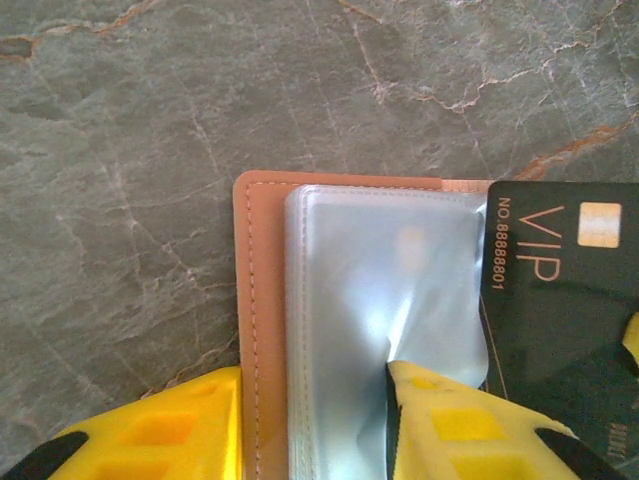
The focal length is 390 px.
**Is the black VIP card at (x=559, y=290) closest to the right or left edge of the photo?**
Right.

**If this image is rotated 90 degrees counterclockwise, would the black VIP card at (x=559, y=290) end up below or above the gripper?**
Above.

